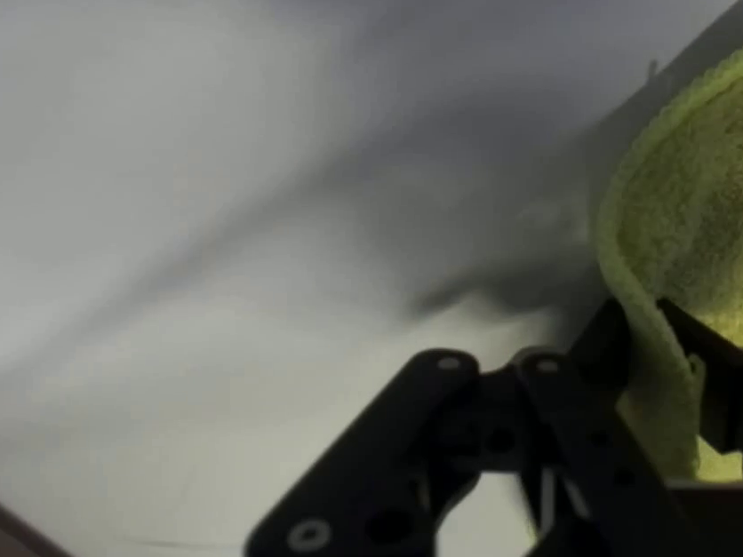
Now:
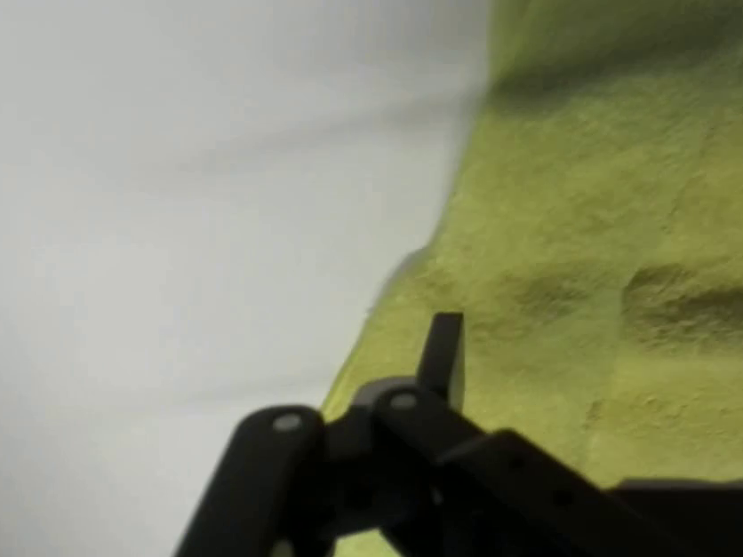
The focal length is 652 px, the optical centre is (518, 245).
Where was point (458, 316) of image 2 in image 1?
on the gripper
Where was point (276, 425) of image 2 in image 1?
on the gripper
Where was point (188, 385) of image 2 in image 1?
out of view
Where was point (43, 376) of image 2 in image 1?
out of view
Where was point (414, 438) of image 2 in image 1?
on the gripper
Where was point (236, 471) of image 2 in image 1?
on the gripper
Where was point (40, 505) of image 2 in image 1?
out of view
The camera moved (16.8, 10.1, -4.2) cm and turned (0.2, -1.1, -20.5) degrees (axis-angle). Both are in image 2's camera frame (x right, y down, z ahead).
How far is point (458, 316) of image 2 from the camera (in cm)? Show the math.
Match in image 1: it moves with the camera, so can't triangulate
Estimated depth ~ 15.1 cm
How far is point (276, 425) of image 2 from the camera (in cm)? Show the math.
Match in image 1: it moves with the camera, so can't triangulate
Estimated depth ~ 10.5 cm
